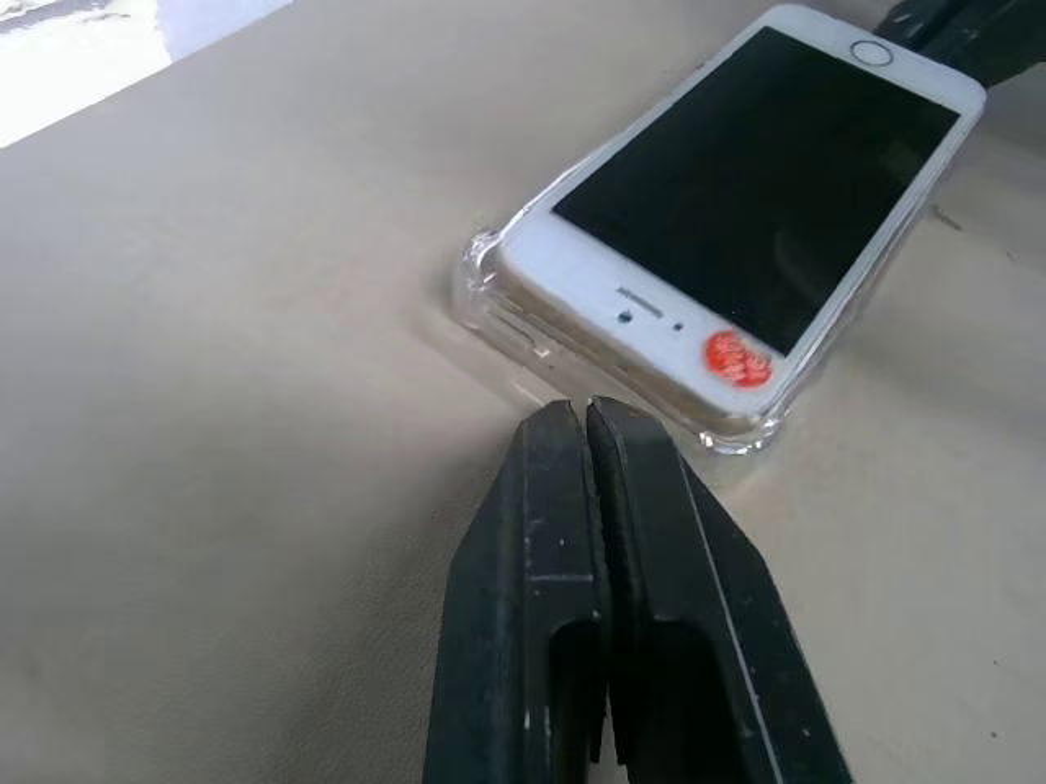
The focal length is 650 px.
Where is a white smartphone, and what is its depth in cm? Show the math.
Position in the image: (713, 240)
Endpoints: (645, 114), (873, 270)
Size in the image = sqrt((873 - 645)^2 + (270 - 114)^2) = 276 px
Actual size ≈ 5.3 cm
Depth = focal length * actual size / size in the image = 650 * 5.3 / 276 = 12.5 cm
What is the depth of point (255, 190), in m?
0.125
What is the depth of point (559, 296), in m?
0.104
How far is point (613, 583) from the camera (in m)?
0.062
